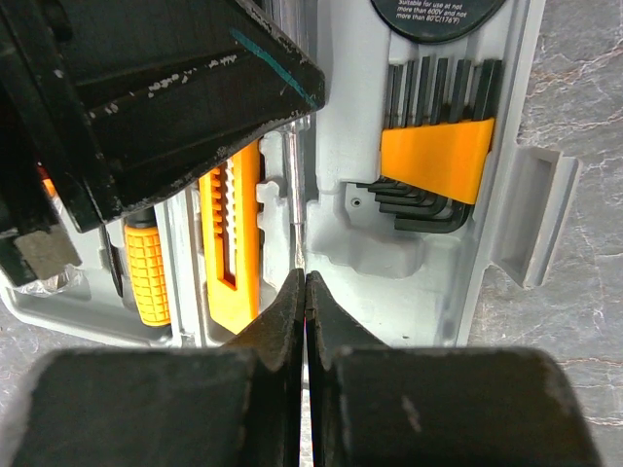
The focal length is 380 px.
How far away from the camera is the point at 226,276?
0.560 feet

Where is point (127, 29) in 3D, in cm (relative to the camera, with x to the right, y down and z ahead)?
(-3.9, -4.3, 8.0)

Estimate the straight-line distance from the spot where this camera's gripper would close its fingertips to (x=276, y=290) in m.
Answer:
0.028

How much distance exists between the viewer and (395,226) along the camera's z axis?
5.69 inches

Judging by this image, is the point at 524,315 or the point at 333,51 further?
the point at 524,315

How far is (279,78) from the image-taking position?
0.366 feet

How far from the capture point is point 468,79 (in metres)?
0.120

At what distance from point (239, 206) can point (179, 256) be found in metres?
0.041

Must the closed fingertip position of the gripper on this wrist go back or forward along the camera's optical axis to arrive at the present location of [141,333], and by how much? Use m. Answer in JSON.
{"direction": "forward", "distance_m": 0.053}

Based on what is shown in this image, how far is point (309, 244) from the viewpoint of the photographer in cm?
15.8

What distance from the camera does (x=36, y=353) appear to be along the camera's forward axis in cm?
27.0

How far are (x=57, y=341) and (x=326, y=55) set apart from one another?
25.8 centimetres

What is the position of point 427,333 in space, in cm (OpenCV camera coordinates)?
(5.2, 4.4, 16.9)

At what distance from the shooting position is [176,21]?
0.281 ft

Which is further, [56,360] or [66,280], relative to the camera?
[66,280]

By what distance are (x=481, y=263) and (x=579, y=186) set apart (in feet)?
0.156

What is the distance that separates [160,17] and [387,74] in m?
0.074

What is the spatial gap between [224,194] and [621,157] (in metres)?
0.145

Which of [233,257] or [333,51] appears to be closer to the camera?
[333,51]

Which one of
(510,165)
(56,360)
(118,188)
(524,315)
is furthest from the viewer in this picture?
(524,315)

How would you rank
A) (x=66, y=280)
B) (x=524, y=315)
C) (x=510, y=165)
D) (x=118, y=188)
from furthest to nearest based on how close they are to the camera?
(x=66, y=280)
(x=524, y=315)
(x=510, y=165)
(x=118, y=188)

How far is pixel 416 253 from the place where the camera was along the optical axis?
0.480 ft

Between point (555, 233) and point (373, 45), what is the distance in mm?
80

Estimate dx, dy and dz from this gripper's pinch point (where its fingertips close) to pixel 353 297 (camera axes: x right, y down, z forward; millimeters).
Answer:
(22, 11, 25)

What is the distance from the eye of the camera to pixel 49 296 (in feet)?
0.689

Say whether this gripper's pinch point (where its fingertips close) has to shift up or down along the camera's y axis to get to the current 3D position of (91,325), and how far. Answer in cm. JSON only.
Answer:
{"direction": "down", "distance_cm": 3.3}

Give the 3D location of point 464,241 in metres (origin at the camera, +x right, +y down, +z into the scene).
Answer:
(0.058, 0.003, 0.142)
